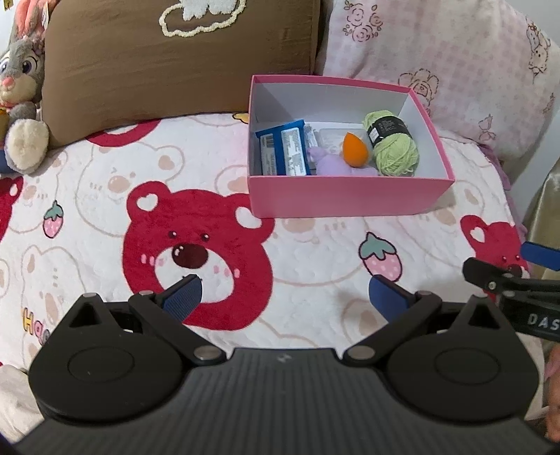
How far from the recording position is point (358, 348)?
0.202 feet

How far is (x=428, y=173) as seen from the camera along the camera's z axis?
378mm

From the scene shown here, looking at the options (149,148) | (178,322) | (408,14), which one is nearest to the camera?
(178,322)

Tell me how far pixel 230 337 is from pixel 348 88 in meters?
0.432

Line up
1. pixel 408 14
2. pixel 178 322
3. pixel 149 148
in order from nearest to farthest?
pixel 178 322 < pixel 408 14 < pixel 149 148

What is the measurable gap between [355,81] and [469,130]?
1.037 ft

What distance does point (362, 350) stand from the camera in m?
0.060

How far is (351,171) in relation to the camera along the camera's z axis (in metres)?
0.393

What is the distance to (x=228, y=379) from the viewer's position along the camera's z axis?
5.0cm

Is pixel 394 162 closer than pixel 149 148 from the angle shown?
Yes

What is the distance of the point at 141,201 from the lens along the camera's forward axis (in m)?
0.392

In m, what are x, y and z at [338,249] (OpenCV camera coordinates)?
(0.082, 0.050, 0.376)

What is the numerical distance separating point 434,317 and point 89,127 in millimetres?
627

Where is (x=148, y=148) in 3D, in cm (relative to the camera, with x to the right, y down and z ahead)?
(-25.6, -12.6, 43.8)

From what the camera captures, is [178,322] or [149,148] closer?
[178,322]

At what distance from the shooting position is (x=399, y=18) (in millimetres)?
318

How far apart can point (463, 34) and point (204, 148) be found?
545mm

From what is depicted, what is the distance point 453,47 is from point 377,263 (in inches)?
17.07

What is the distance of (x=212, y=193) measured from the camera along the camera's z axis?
1.330 feet

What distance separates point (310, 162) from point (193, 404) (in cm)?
40.0

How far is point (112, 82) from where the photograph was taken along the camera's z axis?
37.4 cm

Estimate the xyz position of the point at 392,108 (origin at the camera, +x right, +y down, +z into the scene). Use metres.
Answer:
(0.210, -0.206, 0.442)

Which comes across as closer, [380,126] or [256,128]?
[380,126]
